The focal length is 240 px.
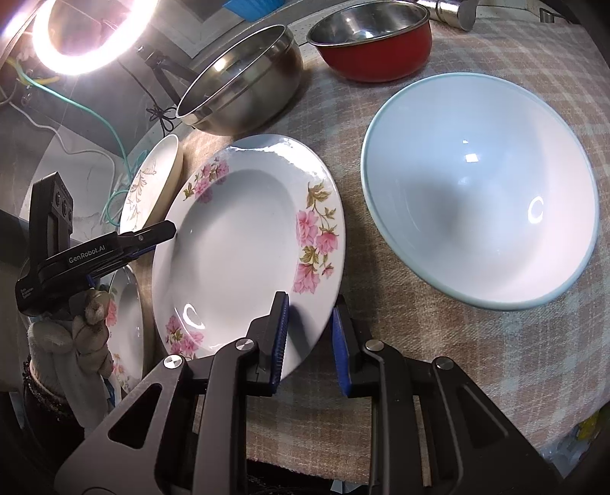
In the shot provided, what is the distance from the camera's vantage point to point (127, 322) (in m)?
0.267

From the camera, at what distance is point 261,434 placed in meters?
0.135

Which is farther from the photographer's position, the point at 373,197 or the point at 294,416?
the point at 294,416

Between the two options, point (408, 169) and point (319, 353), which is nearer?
point (408, 169)

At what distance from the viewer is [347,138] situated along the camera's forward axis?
0.541 feet

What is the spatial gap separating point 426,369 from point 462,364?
0.179 ft

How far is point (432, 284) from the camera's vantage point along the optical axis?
0.066m

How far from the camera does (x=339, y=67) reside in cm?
15.5

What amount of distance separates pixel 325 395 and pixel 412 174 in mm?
135

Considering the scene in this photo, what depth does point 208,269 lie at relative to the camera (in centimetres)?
19.0

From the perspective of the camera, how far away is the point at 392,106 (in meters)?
0.093

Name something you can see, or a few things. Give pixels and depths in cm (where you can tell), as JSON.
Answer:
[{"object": "white floral plate", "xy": [236, 236], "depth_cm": 18.3}, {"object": "pale blue bowl", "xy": [480, 190], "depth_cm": 10.5}, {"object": "ring light", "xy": [88, 34]}, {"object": "large white plate", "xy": [152, 182], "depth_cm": 33.9}, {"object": "red bowl", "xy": [377, 41]}, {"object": "steel bowl", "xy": [244, 88], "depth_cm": 15.2}]

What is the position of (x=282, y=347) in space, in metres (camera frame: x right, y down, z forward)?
(-0.009, 0.043, 0.089)

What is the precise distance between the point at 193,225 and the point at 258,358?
0.169 meters

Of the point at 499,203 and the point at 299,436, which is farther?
the point at 299,436

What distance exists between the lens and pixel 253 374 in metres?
0.069

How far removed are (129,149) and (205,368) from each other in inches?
29.12

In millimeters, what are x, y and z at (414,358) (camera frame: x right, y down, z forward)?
(60, 64, 109)
